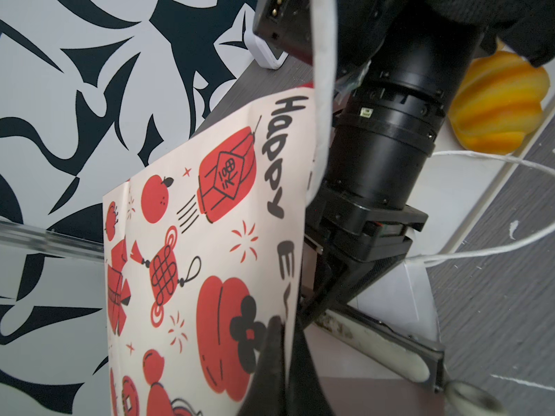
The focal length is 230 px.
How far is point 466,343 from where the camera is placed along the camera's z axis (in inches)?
7.37

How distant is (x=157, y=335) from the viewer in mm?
166

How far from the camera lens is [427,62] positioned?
0.352 ft

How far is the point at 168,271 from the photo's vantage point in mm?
172

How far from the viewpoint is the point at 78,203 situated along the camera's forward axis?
0.537 metres

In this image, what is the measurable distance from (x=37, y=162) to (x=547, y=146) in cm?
75.2

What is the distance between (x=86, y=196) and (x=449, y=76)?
67.2 cm

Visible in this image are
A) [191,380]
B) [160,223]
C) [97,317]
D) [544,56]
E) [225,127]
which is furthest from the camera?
[97,317]

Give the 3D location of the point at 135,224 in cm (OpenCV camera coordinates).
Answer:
(-12.6, 1.3, 21.1)

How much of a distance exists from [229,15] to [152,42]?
0.165 meters

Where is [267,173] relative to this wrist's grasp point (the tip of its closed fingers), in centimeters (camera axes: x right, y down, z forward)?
(-0.6, -6.3, 1.7)

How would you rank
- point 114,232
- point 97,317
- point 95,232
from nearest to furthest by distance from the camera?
point 114,232 < point 97,317 < point 95,232

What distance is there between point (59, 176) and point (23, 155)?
62 mm

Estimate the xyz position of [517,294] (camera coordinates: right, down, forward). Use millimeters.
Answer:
(189, 64, 180)

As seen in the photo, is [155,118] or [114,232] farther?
[155,118]

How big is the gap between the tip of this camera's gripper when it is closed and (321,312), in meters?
0.074

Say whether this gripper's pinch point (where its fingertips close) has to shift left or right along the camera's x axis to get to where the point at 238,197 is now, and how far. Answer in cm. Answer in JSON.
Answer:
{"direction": "left", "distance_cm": 2.4}

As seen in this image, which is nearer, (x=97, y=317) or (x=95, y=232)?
(x=97, y=317)

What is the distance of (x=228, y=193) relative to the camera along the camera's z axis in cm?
14.1

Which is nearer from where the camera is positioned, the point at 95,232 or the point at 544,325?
the point at 544,325

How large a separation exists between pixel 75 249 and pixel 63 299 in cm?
11.8

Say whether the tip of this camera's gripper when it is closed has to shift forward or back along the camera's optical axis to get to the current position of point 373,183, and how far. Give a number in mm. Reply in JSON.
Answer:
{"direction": "forward", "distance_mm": 27}

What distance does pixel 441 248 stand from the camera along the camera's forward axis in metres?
0.214

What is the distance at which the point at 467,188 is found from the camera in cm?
21.8

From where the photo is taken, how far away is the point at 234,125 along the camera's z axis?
14.3cm

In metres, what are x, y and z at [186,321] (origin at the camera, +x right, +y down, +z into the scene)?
(-0.055, 0.064, 0.145)

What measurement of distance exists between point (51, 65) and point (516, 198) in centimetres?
66.4
